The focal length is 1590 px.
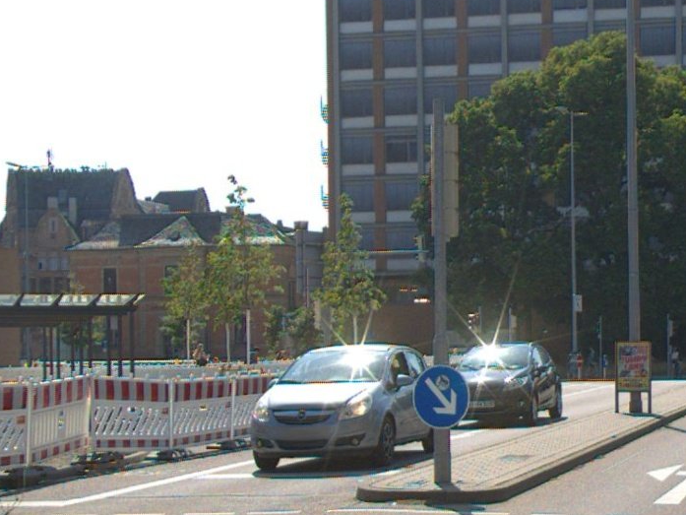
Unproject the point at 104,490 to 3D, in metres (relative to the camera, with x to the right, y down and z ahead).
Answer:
(-2.60, 2.45, 17.78)

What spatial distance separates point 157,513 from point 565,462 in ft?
17.0

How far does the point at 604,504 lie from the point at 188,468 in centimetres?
760

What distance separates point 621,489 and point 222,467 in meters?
6.54

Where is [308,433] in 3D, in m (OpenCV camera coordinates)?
(-0.40, 2.01, 19.20)

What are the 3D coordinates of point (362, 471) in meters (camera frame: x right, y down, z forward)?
(0.23, 2.40, 18.79)

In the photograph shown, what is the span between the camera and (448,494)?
14.9 m

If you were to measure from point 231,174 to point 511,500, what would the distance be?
29.3 metres

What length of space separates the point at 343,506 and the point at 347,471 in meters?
4.15

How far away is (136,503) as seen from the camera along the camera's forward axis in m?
16.0

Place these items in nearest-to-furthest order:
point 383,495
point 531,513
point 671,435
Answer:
point 531,513, point 383,495, point 671,435

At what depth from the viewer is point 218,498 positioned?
53.1 feet

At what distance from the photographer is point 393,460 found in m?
19.6

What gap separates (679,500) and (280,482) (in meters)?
4.96

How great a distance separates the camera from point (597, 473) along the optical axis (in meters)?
17.7

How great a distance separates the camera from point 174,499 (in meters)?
16.3

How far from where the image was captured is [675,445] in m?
22.2

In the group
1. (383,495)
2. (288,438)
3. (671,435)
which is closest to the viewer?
(383,495)

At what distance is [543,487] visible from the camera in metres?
16.0

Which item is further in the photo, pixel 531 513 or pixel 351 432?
pixel 351 432

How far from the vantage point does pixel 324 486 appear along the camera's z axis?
56.4 feet

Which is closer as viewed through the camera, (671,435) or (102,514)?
(102,514)

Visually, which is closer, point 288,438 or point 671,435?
point 288,438
